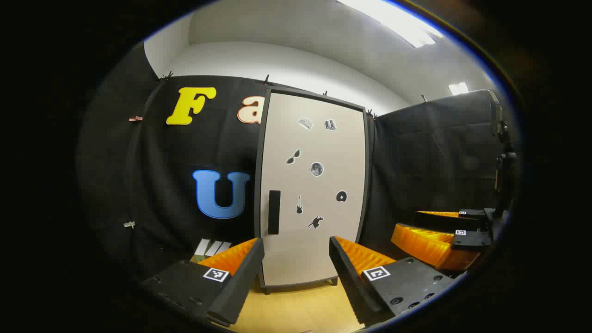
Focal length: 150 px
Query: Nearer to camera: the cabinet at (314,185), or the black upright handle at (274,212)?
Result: The black upright handle
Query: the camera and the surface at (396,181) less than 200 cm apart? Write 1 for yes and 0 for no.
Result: 1
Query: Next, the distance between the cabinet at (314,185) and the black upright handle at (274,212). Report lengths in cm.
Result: 15.0 cm
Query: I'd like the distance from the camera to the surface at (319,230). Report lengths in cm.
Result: 42.5 cm
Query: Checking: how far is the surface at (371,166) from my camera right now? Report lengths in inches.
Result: 50.6 in
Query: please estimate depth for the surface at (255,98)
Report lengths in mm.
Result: 835 mm
